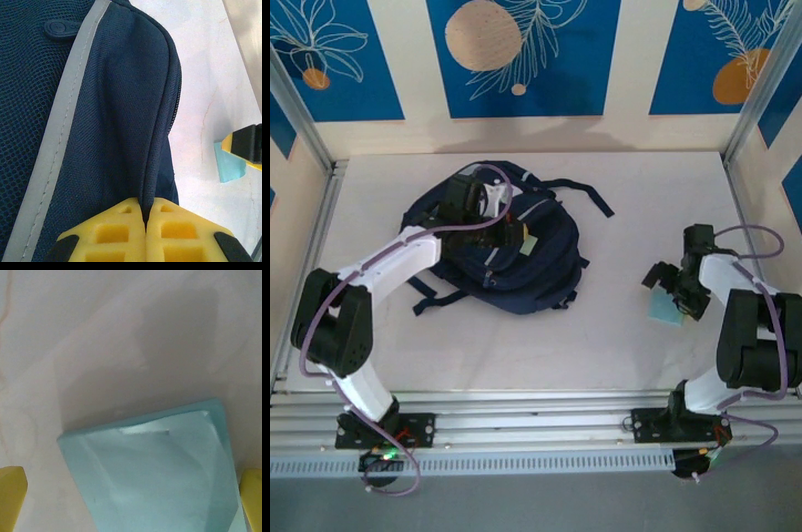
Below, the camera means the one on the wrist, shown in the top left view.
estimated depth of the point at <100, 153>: 97mm
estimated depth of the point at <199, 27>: 451mm
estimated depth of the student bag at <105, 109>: 101mm
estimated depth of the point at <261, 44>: 555mm
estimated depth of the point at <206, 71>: 438mm
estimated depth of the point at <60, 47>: 109mm
